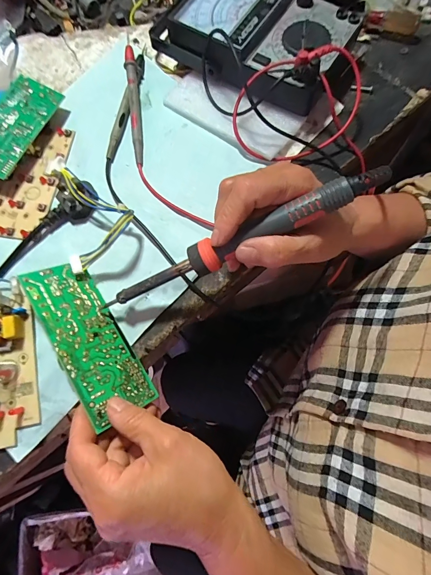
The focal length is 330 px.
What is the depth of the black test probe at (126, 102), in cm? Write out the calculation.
Opposite edges: (143, 58), (107, 160)
Physical span ≈ 11.2 cm
Span in the image = √((143 − 107)² + (160 − 58)²) = 108 px
Depth = focal length × physical span ÷ span in the image = 330 × 11.2 ÷ 108 = 34.2 cm
